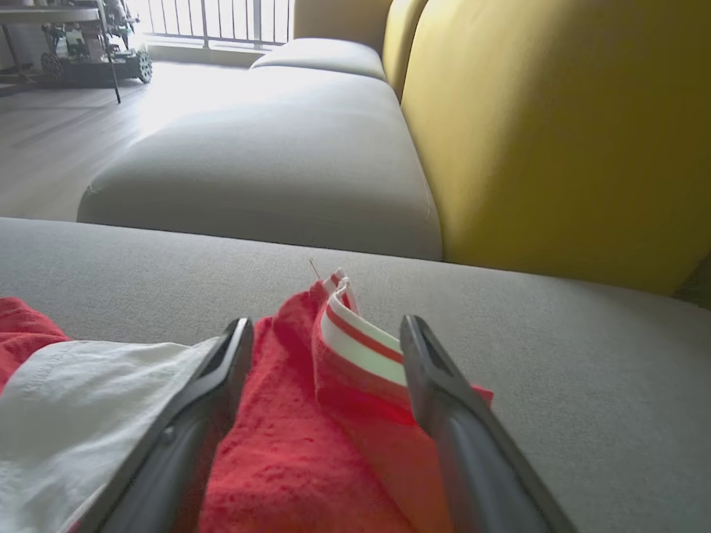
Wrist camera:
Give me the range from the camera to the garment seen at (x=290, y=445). About 0.173m.
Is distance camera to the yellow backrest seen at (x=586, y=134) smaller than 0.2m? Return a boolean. False
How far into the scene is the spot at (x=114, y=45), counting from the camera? About 2.257m.
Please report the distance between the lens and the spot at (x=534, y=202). About 0.457m.
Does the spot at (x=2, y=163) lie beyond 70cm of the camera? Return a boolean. True
